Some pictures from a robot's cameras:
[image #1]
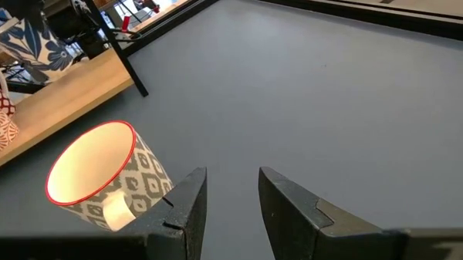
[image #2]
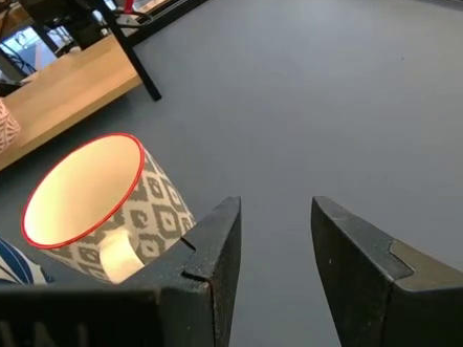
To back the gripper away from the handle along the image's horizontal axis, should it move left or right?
right

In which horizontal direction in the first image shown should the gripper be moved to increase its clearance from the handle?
right

